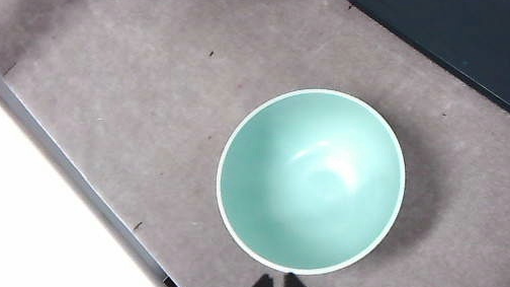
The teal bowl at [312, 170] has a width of 4.5 inches.
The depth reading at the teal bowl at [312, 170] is 13.1 inches.
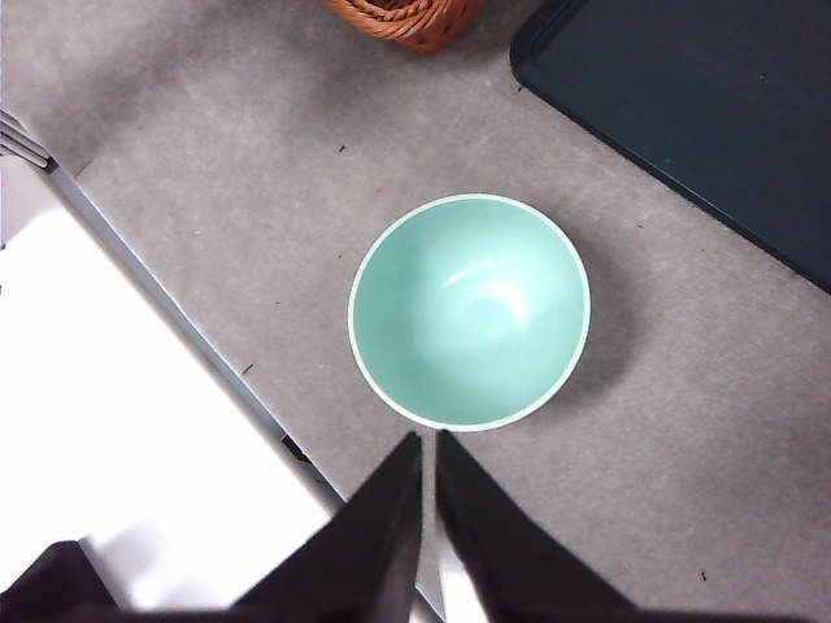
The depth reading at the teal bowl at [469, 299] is 13.1 inches.
